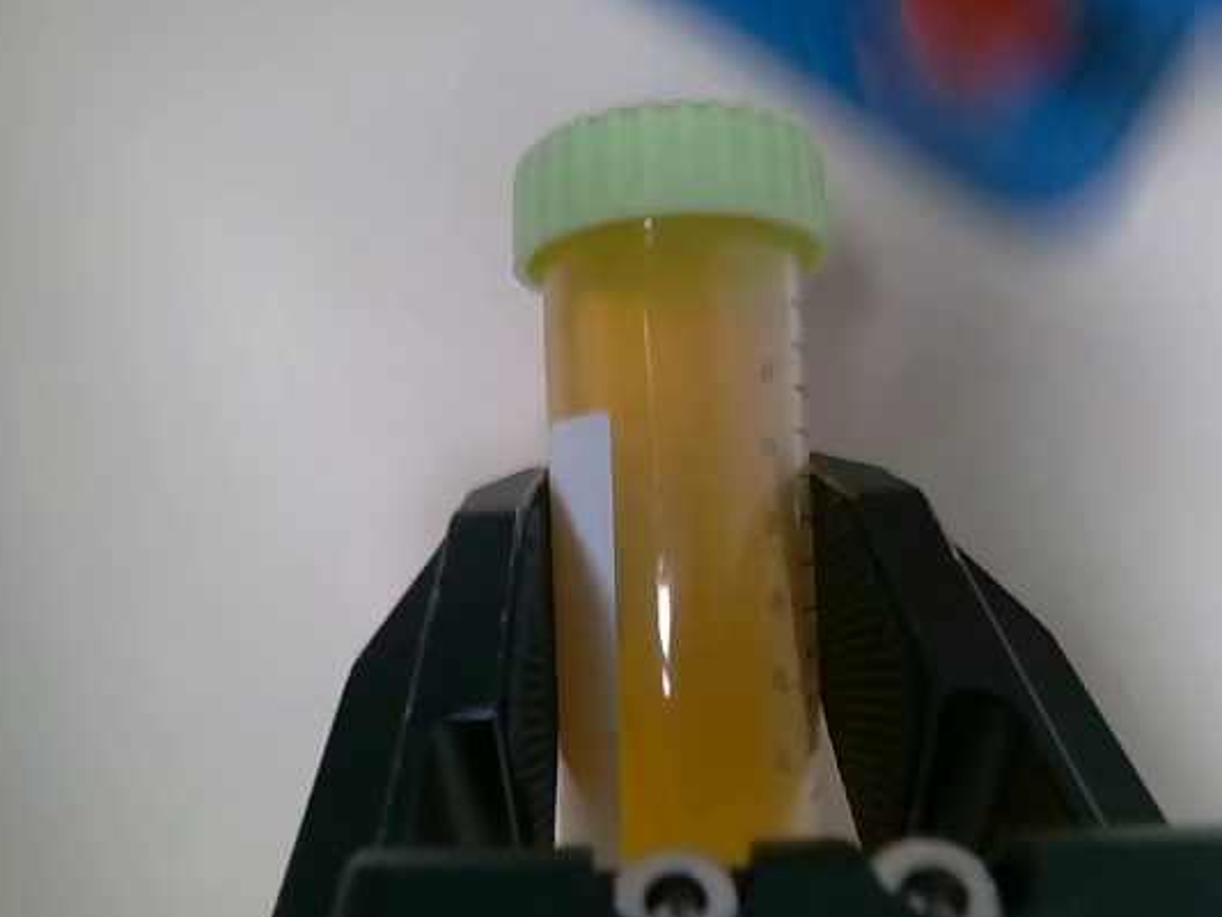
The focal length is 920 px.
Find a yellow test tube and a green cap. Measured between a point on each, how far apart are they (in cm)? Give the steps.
Yellow test tube: at (670, 221), depth ≈ 8.5 cm
Green cap: at (656, 159), depth ≈ 8.4 cm
Gap across the image ≈ 0.6 cm
Depth gap = 8.5 - 8.4 = 0.1 cm
Distance = sqrt(gap across the image^2 + depth gap^2) = sqrt(0.6^2 + 0.1^2) = 0.6 cm
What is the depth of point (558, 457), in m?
0.09
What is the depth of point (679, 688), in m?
0.08
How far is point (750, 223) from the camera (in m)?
0.09
